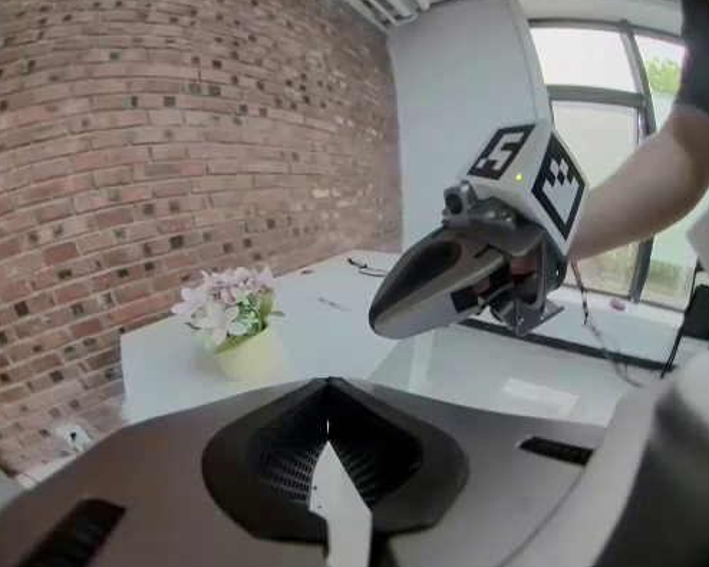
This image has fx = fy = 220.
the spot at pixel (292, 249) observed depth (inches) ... 38.8
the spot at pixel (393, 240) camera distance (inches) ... 71.7
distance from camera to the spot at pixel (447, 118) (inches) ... 54.7
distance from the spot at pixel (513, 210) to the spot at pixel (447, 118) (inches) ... 73.6
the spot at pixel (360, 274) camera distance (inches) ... 36.6
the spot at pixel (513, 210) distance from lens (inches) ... 5.1
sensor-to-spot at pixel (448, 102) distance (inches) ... 52.2
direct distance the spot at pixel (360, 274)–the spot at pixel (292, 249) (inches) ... 13.8
